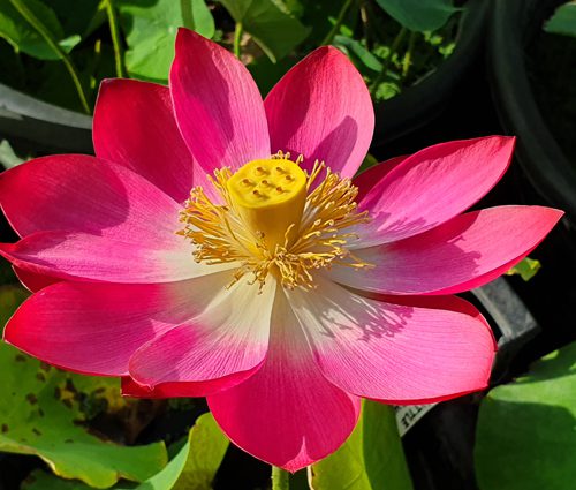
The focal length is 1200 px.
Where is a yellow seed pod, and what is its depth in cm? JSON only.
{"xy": [270, 197], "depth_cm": 38.8}
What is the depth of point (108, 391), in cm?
48.7
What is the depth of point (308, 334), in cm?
39.3
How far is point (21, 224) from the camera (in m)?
0.40
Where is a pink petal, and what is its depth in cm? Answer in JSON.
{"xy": [454, 253], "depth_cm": 40.3}
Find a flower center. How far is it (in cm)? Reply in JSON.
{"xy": [274, 221], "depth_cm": 39.9}
